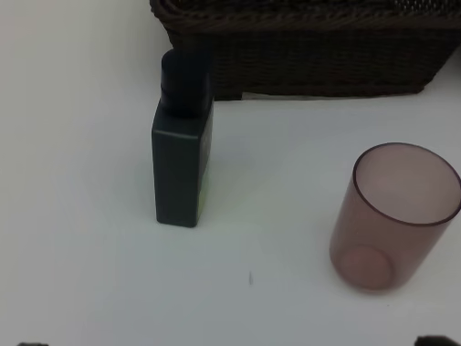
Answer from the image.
Prompt: Which way, up or down in the image, would the bottle near (182, 123) have to slide to end up at the mauve cup near (405, 195)?
Response: down

Prompt: Which horizontal direction in the frame leads the bottle near (182, 123) to the mauve cup near (405, 195)?
Response: right

Prompt: Tell me whether the bottle near (182, 123) is left or right of the dark brown basket near (286, 47) in the image.
Response: left

Prompt: Does the mauve cup near (405, 195) measure over 3 centimeters across? Yes or no?
Response: yes

Prompt: With respect to the picture, does the bottle near (182, 123) head down or up to reach the dark brown basket near (286, 47)?
Response: up

